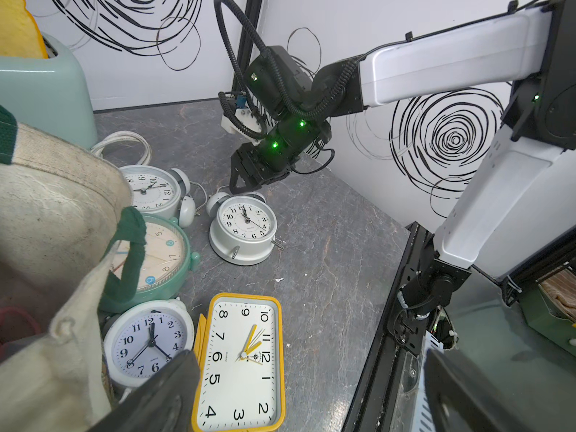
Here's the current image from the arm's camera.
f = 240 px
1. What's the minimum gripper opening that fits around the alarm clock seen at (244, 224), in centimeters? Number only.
11.1
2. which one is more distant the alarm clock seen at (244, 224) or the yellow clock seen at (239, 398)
alarm clock
